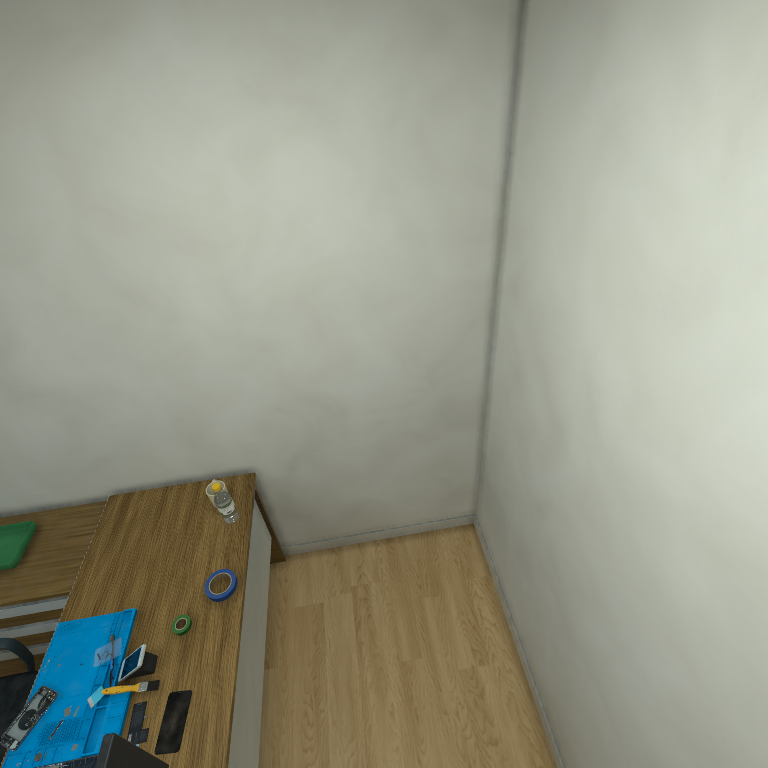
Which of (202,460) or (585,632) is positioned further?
(202,460)

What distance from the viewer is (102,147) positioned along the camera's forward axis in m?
1.214

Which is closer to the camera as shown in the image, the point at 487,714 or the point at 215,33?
the point at 215,33

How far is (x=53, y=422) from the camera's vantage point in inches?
69.31

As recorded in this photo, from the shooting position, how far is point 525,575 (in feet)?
6.031

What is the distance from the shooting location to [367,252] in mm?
1507

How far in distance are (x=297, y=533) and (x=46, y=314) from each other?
5.147 ft

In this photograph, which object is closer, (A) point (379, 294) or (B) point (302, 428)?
(A) point (379, 294)

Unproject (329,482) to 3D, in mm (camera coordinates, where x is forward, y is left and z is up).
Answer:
(2225, 271, -489)

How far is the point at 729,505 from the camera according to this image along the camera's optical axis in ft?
2.380

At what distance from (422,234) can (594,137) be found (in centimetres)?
64.0

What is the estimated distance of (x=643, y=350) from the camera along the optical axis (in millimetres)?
881

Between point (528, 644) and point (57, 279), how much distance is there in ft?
7.450

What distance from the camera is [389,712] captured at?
1949 millimetres

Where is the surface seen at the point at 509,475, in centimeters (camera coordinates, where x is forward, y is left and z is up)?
(185.0, -51.8, -37.8)

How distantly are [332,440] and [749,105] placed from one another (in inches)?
68.33

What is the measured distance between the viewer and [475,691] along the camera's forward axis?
198.4 cm

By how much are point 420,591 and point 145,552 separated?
4.378 feet

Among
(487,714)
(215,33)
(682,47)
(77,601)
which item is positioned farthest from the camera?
(487,714)

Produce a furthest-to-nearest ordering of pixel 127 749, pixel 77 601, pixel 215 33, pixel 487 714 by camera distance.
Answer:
pixel 487 714
pixel 77 601
pixel 215 33
pixel 127 749

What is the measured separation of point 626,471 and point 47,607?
7.020 feet

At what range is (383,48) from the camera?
116.6 centimetres

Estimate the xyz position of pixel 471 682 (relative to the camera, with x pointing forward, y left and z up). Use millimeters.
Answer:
(2011, -393, -1340)
